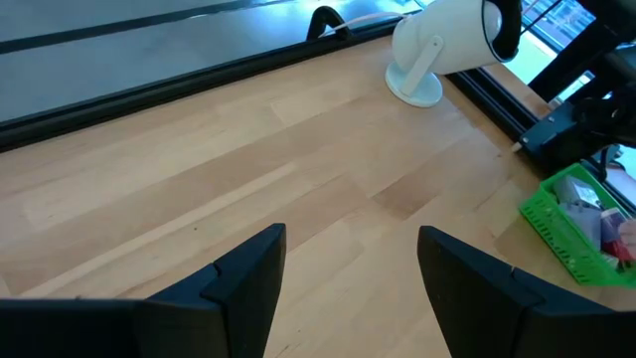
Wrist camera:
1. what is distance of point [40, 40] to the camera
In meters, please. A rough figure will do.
1.42
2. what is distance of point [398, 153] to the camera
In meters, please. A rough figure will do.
0.46
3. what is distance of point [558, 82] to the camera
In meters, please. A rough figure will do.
0.81
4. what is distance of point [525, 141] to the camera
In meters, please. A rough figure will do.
0.52
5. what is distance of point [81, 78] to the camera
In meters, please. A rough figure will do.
1.38
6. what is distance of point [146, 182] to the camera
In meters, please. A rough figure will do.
0.34
